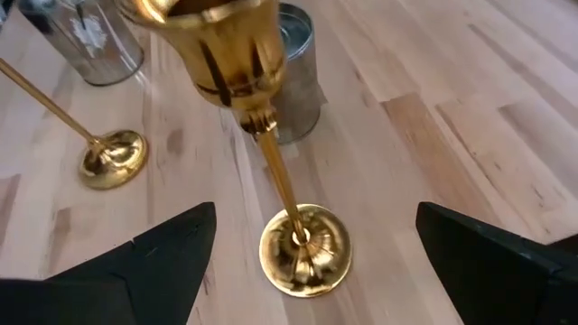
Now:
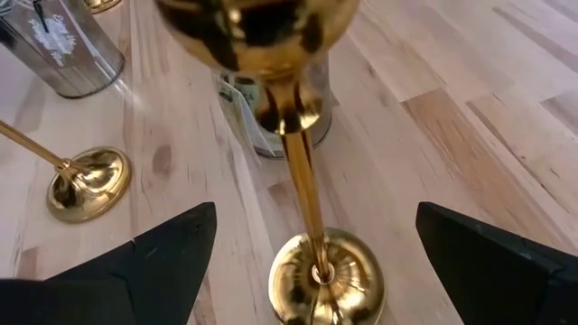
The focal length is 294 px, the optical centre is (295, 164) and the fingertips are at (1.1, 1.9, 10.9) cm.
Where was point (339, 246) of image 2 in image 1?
[319, 220]
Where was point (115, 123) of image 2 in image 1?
[135, 109]
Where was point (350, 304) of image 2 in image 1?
[322, 262]
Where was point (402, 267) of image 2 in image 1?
[367, 240]
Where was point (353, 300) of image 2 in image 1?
[324, 259]
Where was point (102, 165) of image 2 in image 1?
[125, 143]
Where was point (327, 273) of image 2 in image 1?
[304, 237]
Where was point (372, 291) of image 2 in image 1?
[339, 255]
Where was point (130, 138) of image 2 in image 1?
[148, 123]
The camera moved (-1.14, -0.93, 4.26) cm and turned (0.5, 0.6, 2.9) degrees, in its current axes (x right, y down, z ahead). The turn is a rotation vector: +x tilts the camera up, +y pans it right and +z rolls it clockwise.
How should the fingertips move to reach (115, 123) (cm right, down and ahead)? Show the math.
Same point in image 1: (135, 109)
Lens distortion: small
Without the rotation = (135, 109) rotated by (-0.5, -0.6, -2.9) degrees = (129, 120)
Parallax in x = 129 - 115 = 14 px
Pixels from centre = 129 - 295 = -166 px
Depth = (focal length * move right - pixels from centre * move ahead) / parallax = (294 * (-1.14) - (-166) * 4.26) / 14 = (-335.16 - (-707.16)) / 14 = 372 / 14 = 26.6 cm
Right of the camera ~ -16.6 cm
Down from the camera ~ -3.8 cm
Offset = (right, down, depth) - fingertips = (-16.6, -3.8, 26.6) - (1.1, 1.9, 10.9) = (-17.7, -5.7, 15.7) cm
Between the fingers? no
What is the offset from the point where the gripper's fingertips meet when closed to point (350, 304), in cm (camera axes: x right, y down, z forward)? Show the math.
Same point in image 1: (322, 262)
Lens distortion: small
Without the rotation = (322, 262) rotated by (-0.5, -0.6, -2.9) degrees = (324, 263)
Parallax in y = 263 - 304 = -41 px
Pixels from centre = 263 - 164 = 99 px
Depth = (focal length * move down - pixels from centre * move ahead) / parallax = (294 * (-0.93) - 99 * 4.26) / (-41) = (-273.42 - 421.74) / (-41) = -695.16 / (-41) = 17.0 cm
Right of the camera = (x - centre x) * depth / focal length = (350 - 295) * 17.0 / 294 = 3.2 cm
Down from the camera = (y - centre y) * depth / focal length = (304 - 164) * 17.0 / 294 = 8.1 cm
Offset = (right, down, depth) - fingertips = (3.2, 8.1, 17.0) - (1.1, 1.9, 10.9) = (2.1, 6.2, 6.1) cm
Between the fingers? no
